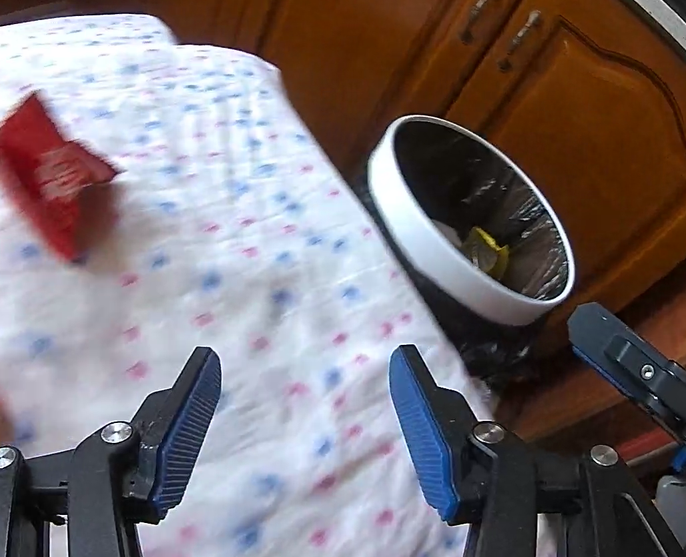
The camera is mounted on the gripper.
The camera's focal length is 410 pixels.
<question>How much distance separates the camera from the spot at pixel (173, 125)? Round it.</question>
<answer>25cm</answer>
<question>Let me know the depth of the spot at pixel (28, 207). Round it.</question>
<answer>15cm</answer>
<question>depth from camera for the spot at pixel (213, 373)
Round it.</question>
<answer>11cm</answer>
<question>How far from the camera would you say the spot at pixel (642, 253) is? Round it.</question>
<answer>52cm</answer>
